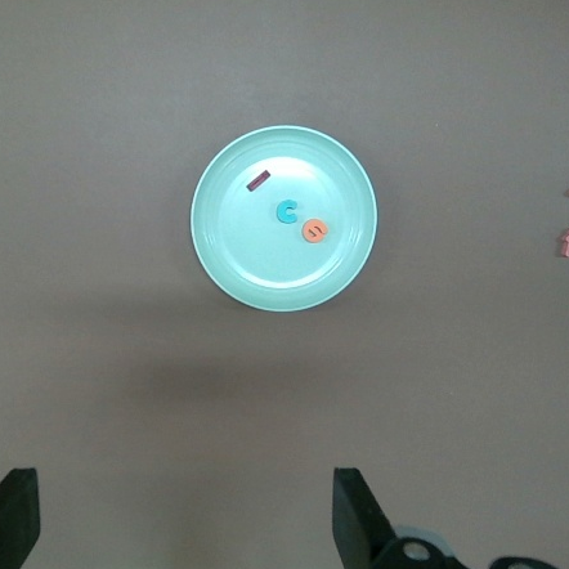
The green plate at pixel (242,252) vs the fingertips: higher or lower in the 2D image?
In the 2D image, the green plate at pixel (242,252) appears higher than the fingertips.

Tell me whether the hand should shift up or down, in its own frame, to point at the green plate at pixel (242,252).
In gripper coordinates, pointing straight at the green plate at pixel (242,252) requires the gripper to move up.

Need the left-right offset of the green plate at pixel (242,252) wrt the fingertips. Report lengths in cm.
3.6 centimeters to the right to line up with the green plate at pixel (242,252).

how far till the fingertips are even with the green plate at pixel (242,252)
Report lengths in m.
0.398 meters or so.

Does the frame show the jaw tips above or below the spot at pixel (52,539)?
In the frame, the jaw tips are above the spot at pixel (52,539).

